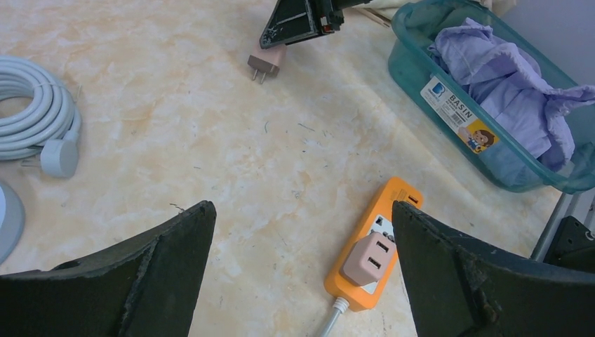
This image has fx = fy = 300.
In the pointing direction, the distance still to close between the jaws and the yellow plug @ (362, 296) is 13mm.
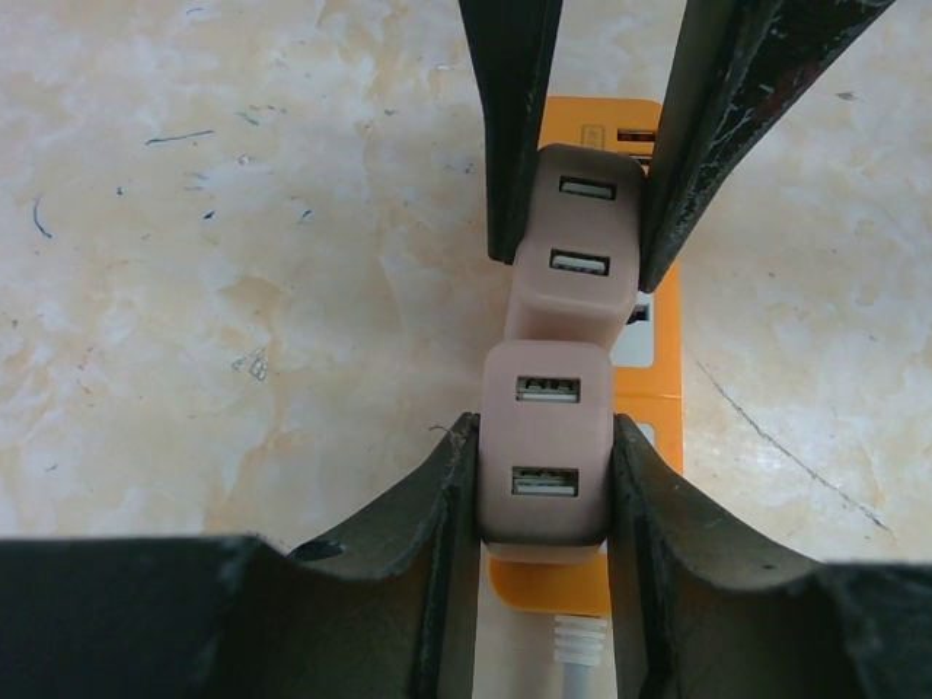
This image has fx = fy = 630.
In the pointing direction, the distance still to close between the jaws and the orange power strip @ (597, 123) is 106mm.
